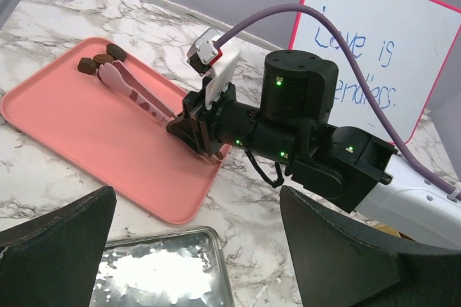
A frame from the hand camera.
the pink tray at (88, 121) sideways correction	17.2 centimetres left
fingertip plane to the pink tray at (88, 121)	22.3 centimetres
